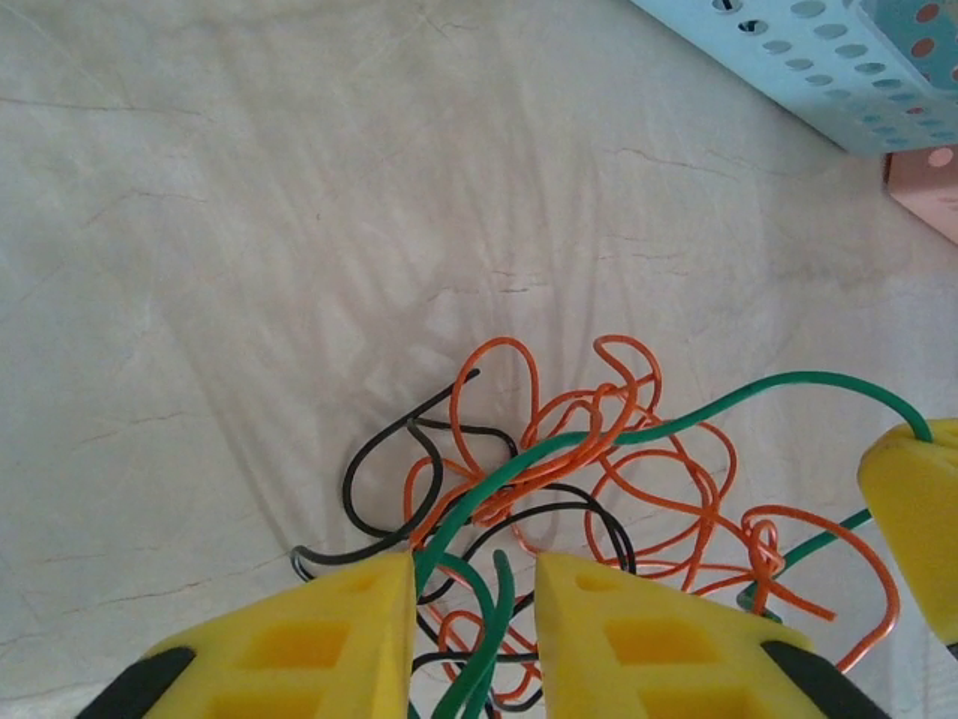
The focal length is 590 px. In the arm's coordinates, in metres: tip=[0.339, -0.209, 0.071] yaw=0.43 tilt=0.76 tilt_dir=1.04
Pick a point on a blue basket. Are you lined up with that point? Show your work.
Blue basket: pixel (862, 68)
Spot straight below the gripper: (336, 509)
Error right in the image ≈ 0.160 m
Error up in the image ≈ 0.124 m
Image right, in the arm's axes = (cos(yaw), sin(yaw)) = (cos(0.43), sin(0.43)) = (0.909, 0.417)
Image up, in the arm's axes = (-sin(yaw), cos(yaw)) = (-0.417, 0.909)
Move = error right · image right + error up · image up = 0.160 · (0.909, 0.417) + 0.124 · (-0.417, 0.909) = (0.094, 0.179) m
Goal = tip + move = (0.339, -0.209) + (0.094, 0.179) = (0.433, -0.030) m
Distance to move = √(0.094² + 0.179²) = 0.202 m
Lined up (within 0.02 m)? 0.202 ≥ 0.02, so no
